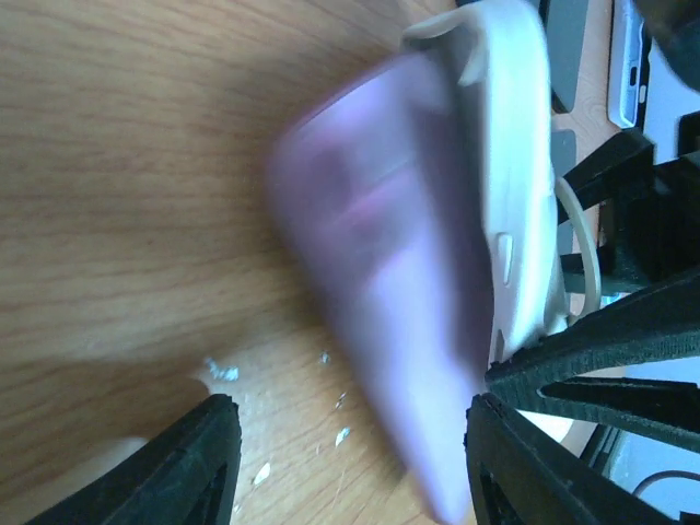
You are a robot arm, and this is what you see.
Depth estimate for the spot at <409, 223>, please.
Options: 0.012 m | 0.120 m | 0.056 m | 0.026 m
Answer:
0.120 m
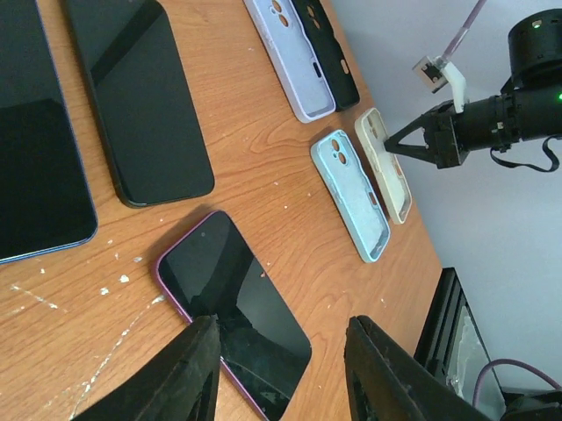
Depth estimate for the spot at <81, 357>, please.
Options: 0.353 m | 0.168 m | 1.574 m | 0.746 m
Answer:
0.168 m
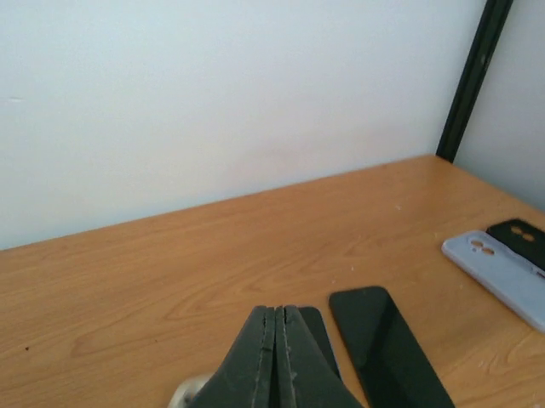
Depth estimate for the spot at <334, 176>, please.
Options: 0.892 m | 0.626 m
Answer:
0.626 m
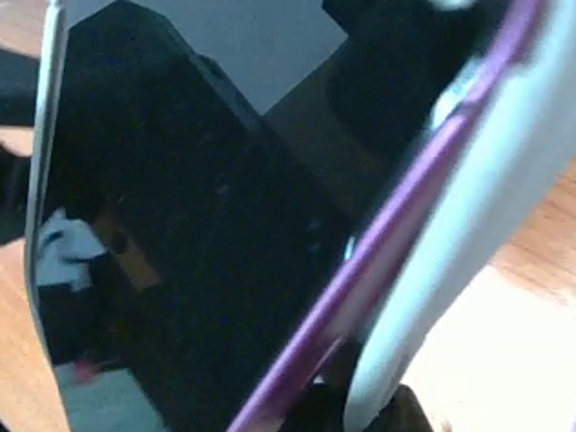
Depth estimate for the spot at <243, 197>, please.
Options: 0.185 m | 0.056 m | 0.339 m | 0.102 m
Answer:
0.102 m
